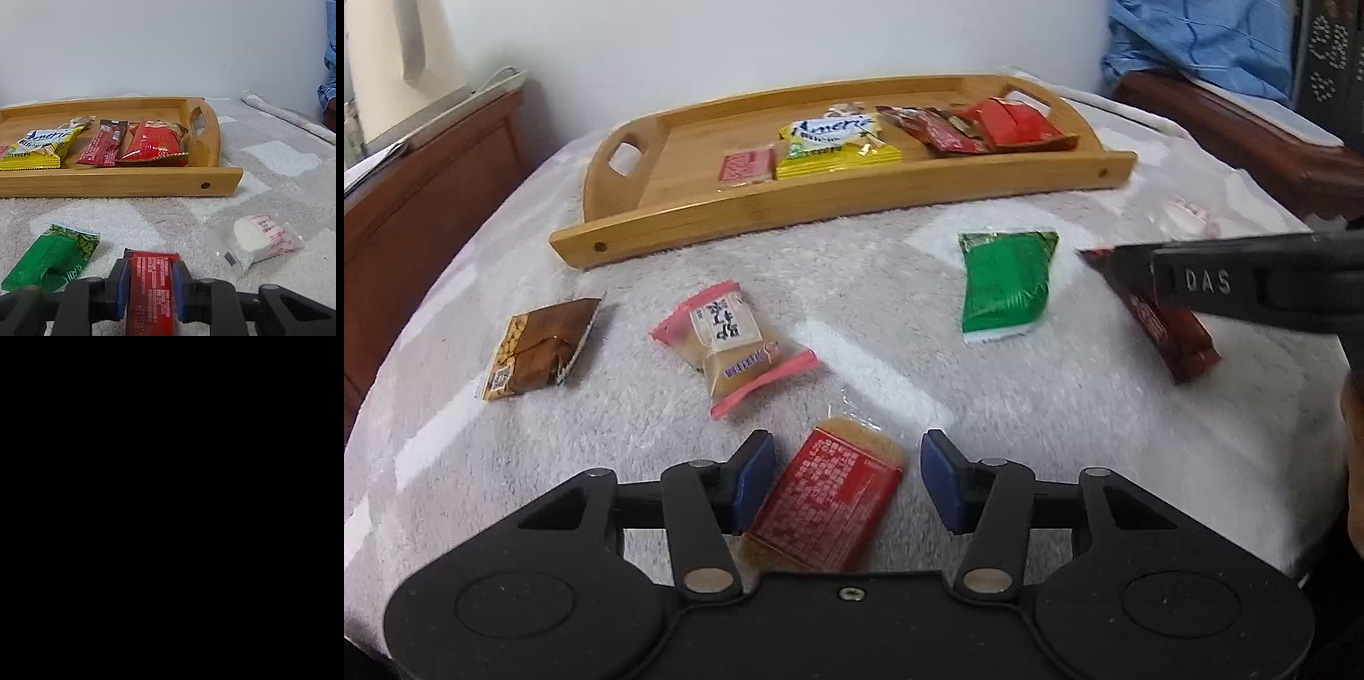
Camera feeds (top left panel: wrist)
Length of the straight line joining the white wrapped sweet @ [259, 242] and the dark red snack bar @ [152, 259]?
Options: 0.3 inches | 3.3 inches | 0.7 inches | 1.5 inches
3.3 inches

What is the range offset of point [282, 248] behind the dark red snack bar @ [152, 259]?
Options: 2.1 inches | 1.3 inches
2.1 inches

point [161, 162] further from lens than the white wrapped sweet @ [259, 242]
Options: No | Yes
Yes

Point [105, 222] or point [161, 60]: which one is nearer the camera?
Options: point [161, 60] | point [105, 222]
point [105, 222]

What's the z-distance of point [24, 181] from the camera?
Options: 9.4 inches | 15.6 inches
9.4 inches

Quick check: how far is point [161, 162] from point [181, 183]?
1.0 inches

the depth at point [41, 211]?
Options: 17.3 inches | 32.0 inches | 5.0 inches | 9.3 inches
9.3 inches

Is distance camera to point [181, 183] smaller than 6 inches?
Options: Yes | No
No

